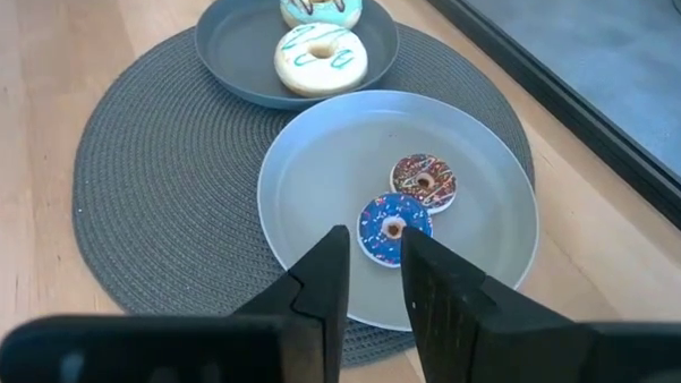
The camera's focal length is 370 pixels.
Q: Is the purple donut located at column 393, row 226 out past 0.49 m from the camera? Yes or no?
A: No.
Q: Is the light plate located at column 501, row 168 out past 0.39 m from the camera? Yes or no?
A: No.
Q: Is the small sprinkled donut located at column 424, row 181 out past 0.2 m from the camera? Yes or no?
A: Yes.
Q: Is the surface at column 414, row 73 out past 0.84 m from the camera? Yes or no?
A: No.
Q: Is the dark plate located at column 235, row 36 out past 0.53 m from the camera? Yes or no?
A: No.
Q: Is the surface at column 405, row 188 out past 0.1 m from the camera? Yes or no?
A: Yes.
